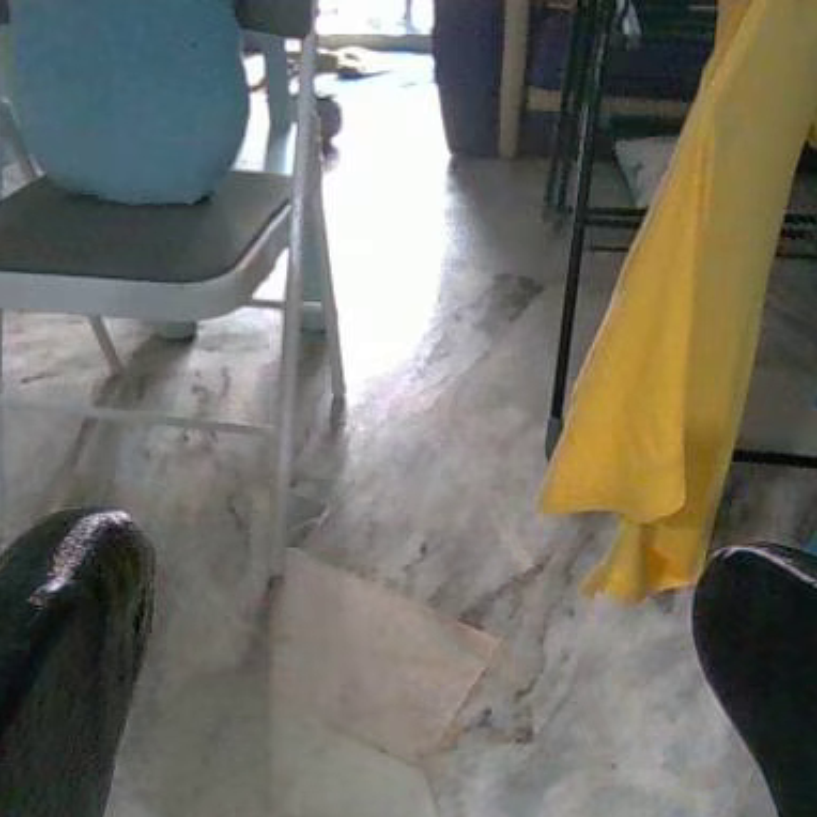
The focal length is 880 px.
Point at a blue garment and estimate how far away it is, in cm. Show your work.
Position in the image: (131, 95)
Edge pixels: (16, 101), (247, 101)
Apparent size = 247 - 16 = 231 px
Actual size ≈ 27.0 cm
Depth = focal length × actual size / apparent size = 880 × 27.0 / 231 = 102.9 cm
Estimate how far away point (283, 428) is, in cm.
107.5
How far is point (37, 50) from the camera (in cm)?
98.1
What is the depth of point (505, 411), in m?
1.37
